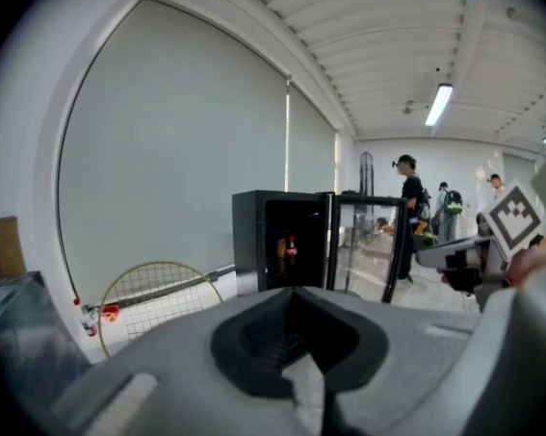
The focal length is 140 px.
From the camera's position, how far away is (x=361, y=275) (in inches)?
27.07

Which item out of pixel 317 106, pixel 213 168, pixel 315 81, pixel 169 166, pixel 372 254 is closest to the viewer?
pixel 372 254

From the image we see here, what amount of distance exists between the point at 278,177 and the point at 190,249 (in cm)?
103.9

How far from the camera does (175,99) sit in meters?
0.676

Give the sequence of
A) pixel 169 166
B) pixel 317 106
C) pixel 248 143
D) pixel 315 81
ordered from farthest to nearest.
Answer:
pixel 317 106 → pixel 315 81 → pixel 248 143 → pixel 169 166

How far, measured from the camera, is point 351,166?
3103 mm

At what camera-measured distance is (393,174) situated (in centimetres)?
270.6

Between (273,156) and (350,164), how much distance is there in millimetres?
2579

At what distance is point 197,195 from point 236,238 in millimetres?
412

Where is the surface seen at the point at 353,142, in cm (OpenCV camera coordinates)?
(212.4, -202.7, 327.2)

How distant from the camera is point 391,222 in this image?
1.888ft

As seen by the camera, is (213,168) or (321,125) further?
(321,125)

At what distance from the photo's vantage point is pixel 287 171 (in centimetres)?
156.8

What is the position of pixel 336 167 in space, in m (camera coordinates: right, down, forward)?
(1.344, -1.079, 2.833)

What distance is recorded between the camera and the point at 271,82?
1216mm

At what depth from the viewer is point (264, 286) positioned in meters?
0.542

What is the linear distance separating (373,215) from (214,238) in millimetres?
998

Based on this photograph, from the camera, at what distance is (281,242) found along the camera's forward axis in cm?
86.8

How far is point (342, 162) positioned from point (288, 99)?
1.898 meters

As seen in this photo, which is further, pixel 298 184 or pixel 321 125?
pixel 321 125

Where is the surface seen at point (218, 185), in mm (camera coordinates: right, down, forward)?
(-389, -229, 994)

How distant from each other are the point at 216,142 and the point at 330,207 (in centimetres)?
87.5
